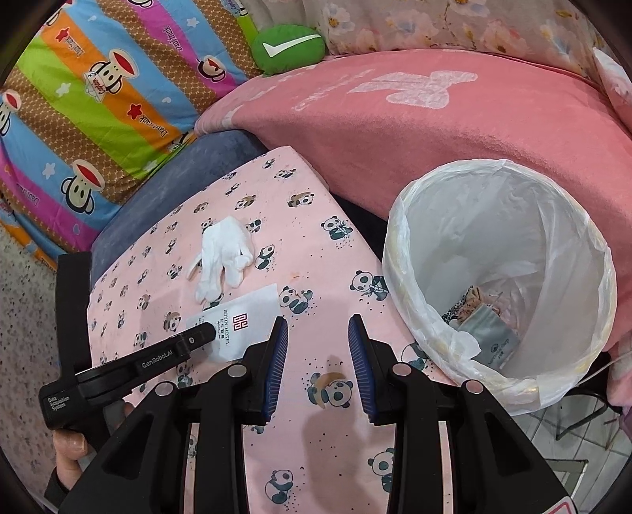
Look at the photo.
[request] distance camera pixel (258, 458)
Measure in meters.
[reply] It's 0.143 m away.
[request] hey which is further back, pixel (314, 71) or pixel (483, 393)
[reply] It would be pixel (314, 71).
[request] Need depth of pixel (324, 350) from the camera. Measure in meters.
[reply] Depth: 0.181 m.
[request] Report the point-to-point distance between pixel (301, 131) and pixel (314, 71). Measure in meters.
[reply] About 0.432 m.
